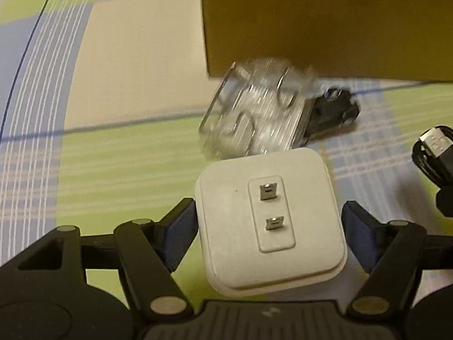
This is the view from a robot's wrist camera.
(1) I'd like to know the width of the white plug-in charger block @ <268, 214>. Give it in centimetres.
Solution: 5.6 centimeters.
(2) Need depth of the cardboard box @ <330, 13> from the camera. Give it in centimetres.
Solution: 24.1 centimeters.
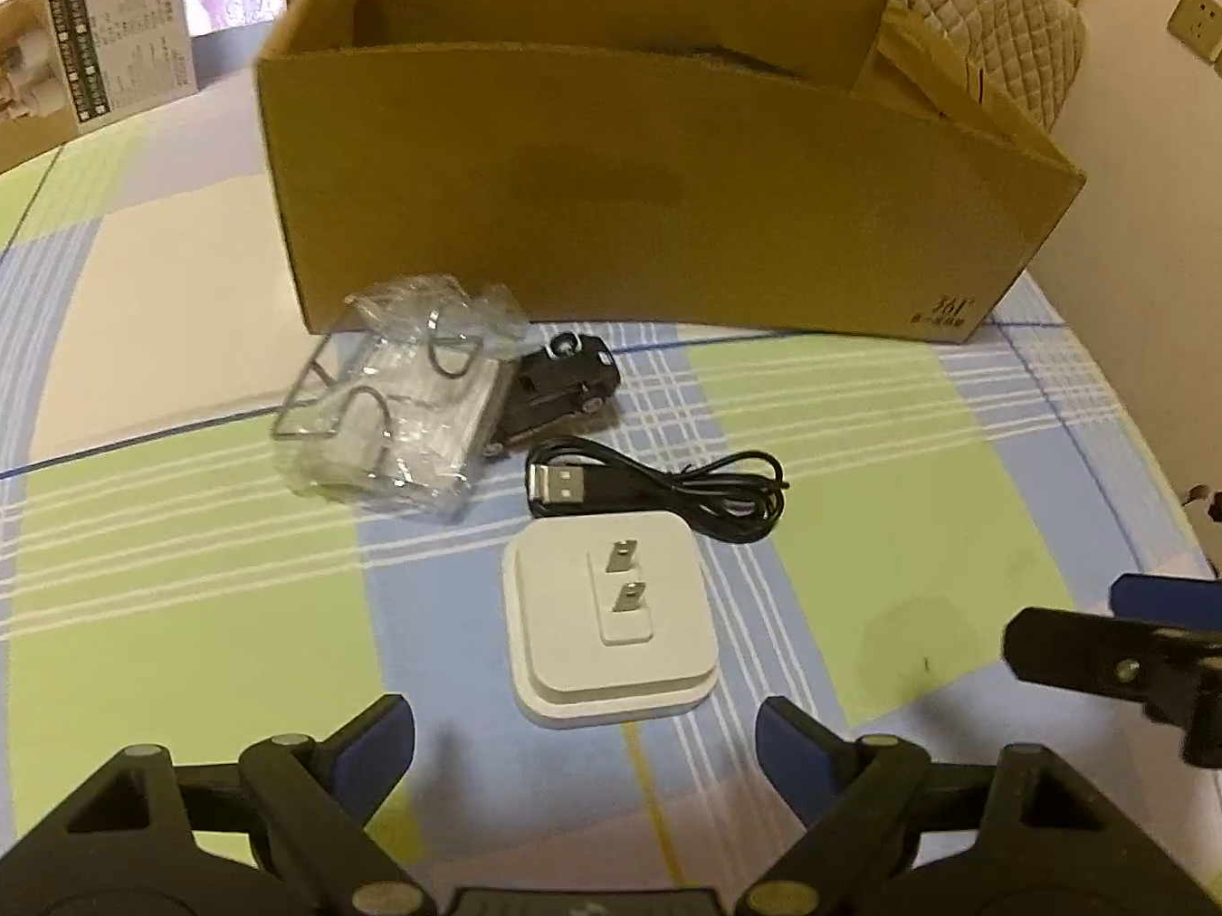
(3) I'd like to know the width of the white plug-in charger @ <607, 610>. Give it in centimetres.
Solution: 6.0 centimeters.
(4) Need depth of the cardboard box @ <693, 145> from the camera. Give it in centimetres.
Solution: 19.8 centimeters.
